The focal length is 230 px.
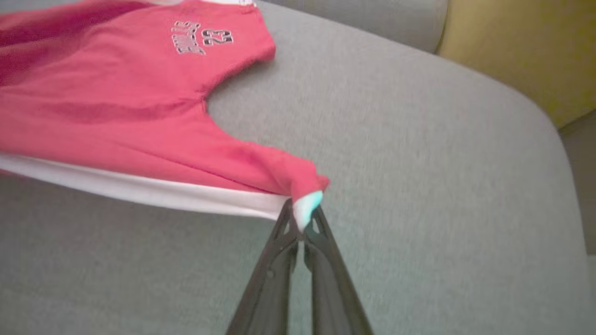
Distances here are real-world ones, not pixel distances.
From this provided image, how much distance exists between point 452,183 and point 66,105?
38.2cm

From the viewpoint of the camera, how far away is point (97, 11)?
23.4cm

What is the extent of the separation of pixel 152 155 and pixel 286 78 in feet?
0.580

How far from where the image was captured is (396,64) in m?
0.316

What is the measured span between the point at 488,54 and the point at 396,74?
0.218 metres

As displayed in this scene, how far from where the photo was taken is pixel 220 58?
24.6cm

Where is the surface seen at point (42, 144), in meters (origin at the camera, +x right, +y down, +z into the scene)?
(-0.190, -0.031, 0.162)

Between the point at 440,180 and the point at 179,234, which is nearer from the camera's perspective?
the point at 179,234

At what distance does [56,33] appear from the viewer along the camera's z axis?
8.58 inches

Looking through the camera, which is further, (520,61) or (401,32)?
(401,32)

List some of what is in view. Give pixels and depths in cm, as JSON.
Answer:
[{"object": "garment", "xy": [116, 112], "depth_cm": 19.6}]

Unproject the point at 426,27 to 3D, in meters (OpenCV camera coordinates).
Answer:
(0.270, -0.335, 0.471)

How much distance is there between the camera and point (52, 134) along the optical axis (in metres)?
0.170

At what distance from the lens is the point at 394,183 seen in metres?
0.240

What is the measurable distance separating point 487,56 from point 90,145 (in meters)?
0.562

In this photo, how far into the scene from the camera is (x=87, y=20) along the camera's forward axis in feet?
0.757

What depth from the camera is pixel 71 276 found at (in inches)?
6.74

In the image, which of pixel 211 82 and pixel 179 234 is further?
pixel 211 82
